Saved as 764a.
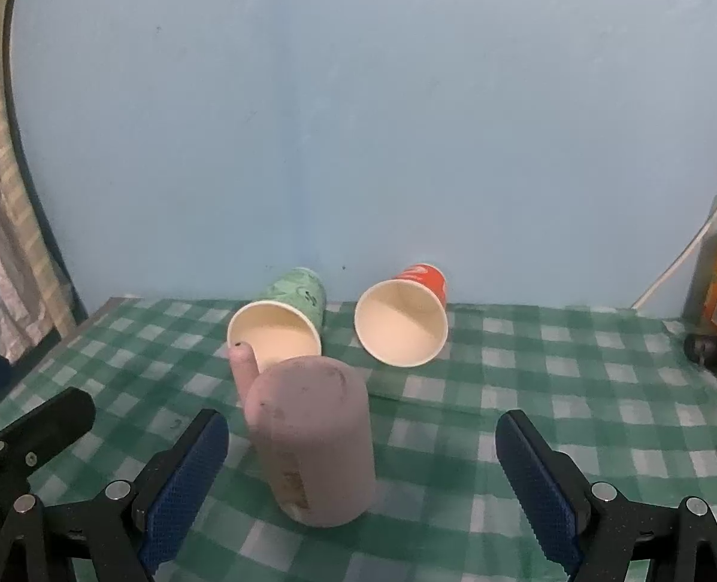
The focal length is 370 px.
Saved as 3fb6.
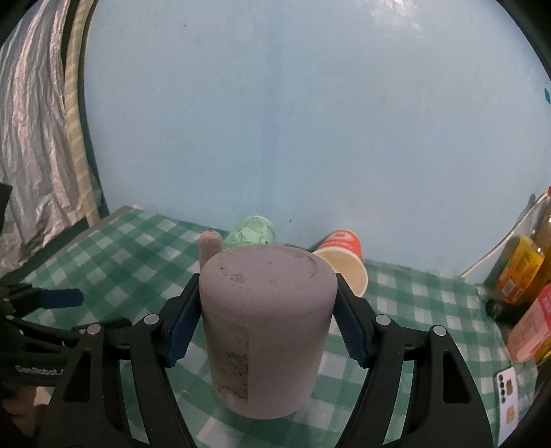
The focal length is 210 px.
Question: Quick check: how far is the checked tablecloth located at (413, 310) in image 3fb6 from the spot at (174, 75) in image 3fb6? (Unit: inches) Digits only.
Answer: 21.5

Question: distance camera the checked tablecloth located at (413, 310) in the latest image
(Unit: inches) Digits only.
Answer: 9.7

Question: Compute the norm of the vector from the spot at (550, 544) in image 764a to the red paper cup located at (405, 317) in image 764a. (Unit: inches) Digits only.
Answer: 13.2

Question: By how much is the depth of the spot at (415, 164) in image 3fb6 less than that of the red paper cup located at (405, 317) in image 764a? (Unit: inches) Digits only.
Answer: 5.8

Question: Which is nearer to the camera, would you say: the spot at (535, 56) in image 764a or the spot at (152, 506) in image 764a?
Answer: spot at (152, 506) in image 764a

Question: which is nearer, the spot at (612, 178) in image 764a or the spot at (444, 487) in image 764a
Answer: spot at (444, 487) in image 764a

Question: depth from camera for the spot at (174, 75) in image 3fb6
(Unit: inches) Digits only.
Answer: 11.0

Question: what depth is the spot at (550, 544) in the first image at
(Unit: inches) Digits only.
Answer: 2.3

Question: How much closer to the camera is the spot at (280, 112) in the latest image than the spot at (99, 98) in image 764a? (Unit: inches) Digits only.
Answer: 4.3

